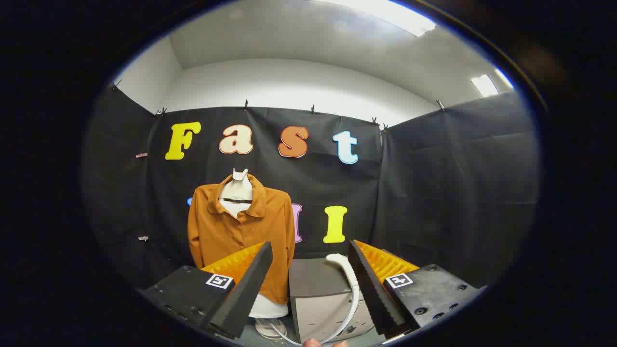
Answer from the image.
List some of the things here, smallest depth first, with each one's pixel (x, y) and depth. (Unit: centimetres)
orange shirt: [214, 234]; 47.6 cm
yellow letter: [240, 143]; 90.7 cm
orange letter: [293, 145]; 99.2 cm
black curtain: [315, 181]; 101.8 cm
yellow letter: [335, 214]; 103.8 cm
blue letter: [344, 140]; 108.0 cm

